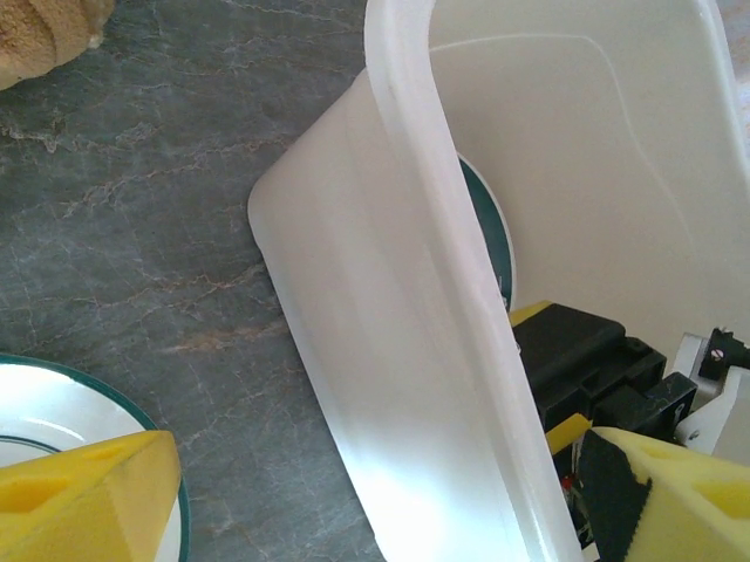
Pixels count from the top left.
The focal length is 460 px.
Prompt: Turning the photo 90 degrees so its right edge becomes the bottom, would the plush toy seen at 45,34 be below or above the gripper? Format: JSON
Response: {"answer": "above"}

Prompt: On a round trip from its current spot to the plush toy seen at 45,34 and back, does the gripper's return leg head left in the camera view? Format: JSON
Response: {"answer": "no"}

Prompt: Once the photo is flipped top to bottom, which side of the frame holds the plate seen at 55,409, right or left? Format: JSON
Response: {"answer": "left"}

